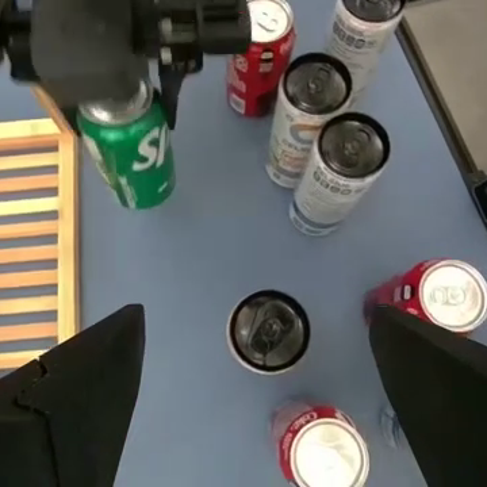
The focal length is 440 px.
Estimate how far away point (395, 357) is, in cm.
9.4
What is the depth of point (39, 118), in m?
0.505
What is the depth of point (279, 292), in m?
0.304
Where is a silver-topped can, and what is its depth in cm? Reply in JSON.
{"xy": [269, 332], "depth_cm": 29.7}
